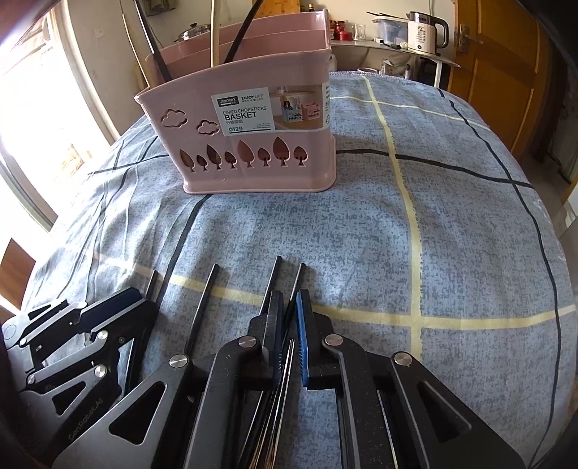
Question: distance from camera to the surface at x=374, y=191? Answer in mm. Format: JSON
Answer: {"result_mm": 162}

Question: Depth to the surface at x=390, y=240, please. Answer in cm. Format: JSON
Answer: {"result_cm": 13.6}

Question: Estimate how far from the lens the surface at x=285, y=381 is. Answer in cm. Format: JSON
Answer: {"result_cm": 10.1}

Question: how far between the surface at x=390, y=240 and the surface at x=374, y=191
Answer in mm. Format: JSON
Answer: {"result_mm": 46}

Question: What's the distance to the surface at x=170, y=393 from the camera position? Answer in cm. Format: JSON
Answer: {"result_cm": 5.0}

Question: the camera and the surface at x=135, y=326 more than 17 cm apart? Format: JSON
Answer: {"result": false}

